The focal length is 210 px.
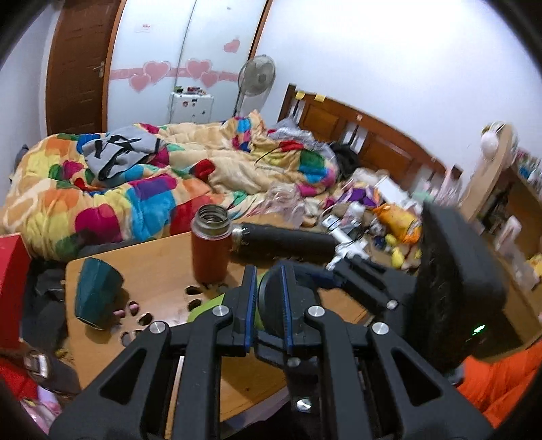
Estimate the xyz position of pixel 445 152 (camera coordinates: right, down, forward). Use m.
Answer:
(1.006, -0.389, 0.844)

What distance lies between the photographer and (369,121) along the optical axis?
1154 mm

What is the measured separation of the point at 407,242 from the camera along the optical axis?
30.30 inches

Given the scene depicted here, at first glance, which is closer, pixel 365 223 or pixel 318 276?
pixel 318 276

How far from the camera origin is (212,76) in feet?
5.827

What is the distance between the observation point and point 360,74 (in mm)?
1097

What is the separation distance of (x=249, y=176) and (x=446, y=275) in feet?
2.446

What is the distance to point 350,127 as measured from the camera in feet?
4.268

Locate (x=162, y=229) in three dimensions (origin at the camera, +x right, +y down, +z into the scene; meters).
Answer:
(-0.303, 0.028, 0.521)

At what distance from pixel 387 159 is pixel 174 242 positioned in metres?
1.273

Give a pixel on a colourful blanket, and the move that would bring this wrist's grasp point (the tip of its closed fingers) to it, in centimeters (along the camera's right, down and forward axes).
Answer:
(136, 190), offset (-38.6, -11.8, 37.0)

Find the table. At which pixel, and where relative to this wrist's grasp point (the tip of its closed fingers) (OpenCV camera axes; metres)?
(152, 271), offset (-0.205, 0.056, 0.182)

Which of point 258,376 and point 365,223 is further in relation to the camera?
point 365,223

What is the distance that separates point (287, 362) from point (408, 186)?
1318 mm

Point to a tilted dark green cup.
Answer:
(97, 293)

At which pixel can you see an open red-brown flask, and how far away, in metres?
[210, 247], 0.273 metres

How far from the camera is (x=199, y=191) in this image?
626 mm

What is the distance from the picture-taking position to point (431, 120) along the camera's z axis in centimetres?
85.4

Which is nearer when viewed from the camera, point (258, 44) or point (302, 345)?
point (302, 345)

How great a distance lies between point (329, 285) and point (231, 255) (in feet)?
0.861

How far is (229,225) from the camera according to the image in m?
0.281
